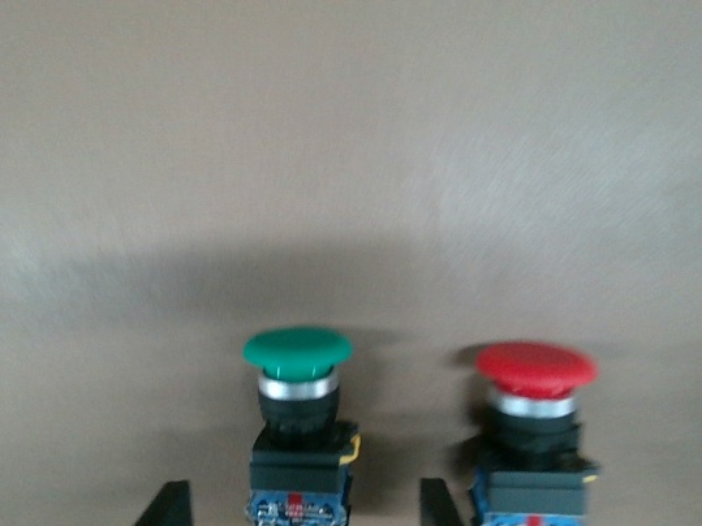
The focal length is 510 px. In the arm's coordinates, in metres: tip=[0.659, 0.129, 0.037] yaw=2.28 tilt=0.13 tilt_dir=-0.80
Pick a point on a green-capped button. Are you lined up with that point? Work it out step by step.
Green-capped button: at (296, 438)
Where the gripper would land: (311, 480)
Offset right in the image: about -0.006 m
Offset up in the image: about 0.014 m
Image right, in the arm's axes = (cos(yaw), sin(yaw)) = (cos(2.28), sin(2.28)) = (-0.651, 0.759)
Image up, in the arm's axes = (-sin(yaw), cos(yaw)) = (-0.759, -0.651)
Move = offset right * image right + offset up * image up = -0.006 * (-0.651, 0.759) + 0.014 * (-0.759, -0.651) = (-0.007, -0.014) m
Target = tip + move = (0.659, 0.129) + (-0.007, -0.014) = (0.652, 0.115) m
Length of the move = sqrt((-0.007)^2 + (-0.014)^2) = 0.016 m
Lined up (within 0.02 m)? 0.016 < 0.02, so yes
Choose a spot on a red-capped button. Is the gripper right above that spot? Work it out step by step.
Red-capped button: at (534, 438)
Where the gripper would land: (311, 480)
Offset right in the image: about 0.075 m
Offset up in the image: about 0.017 m
Image right, in the arm's axes = (cos(yaw), sin(yaw)) = (cos(2.28), sin(2.28)) = (-0.651, 0.759)
Image up, in the arm's axes = (-sin(yaw), cos(yaw)) = (-0.759, -0.651)
Move = offset right * image right + offset up * image up = 0.075 * (-0.651, 0.759) + 0.017 * (-0.759, -0.651) = (-0.062, 0.046) m
Target = tip + move = (0.659, 0.129) + (-0.062, 0.046) = (0.597, 0.175) m
Length of the move = sqrt((-0.062)^2 + 0.046^2) = 0.077 m
Lined up (within 0.02 m)? 0.077 >= 0.02, so no
